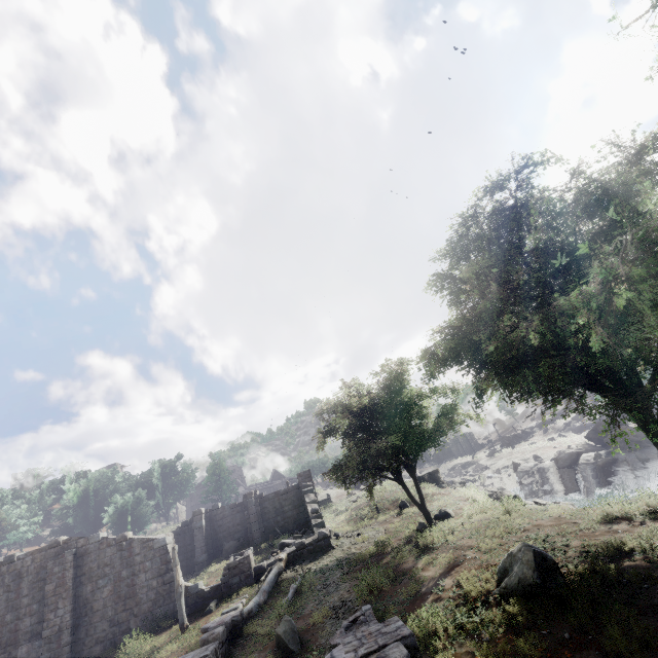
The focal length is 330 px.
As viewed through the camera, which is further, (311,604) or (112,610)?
(112,610)

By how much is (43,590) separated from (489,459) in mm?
70895

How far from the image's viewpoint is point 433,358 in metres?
13.4

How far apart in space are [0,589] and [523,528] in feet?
88.4

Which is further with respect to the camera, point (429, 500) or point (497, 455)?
point (497, 455)

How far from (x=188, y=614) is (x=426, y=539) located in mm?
13575

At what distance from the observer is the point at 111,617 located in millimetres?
17609

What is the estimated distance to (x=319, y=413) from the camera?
65.4 ft

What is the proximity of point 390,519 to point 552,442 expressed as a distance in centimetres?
5073

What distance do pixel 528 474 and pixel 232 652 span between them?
47574mm

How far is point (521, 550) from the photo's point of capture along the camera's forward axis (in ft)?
30.5

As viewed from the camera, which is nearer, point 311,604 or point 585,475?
point 311,604

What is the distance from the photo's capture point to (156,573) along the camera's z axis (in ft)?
61.2

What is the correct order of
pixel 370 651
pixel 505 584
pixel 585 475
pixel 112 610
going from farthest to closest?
pixel 585 475 → pixel 112 610 → pixel 505 584 → pixel 370 651

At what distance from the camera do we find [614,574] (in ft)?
27.5

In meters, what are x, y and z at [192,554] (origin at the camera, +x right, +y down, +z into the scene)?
(-11.09, 18.37, 26.78)

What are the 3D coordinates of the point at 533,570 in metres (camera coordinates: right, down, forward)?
(5.44, 6.43, 8.77)

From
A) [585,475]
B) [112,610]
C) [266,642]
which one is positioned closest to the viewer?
[266,642]

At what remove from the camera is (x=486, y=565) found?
1139 cm

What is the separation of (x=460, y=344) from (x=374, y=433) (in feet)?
33.2

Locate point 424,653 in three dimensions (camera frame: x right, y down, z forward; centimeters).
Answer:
(245, 834, 846)

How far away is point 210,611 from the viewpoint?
16.7m

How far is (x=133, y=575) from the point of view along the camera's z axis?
18.5 m
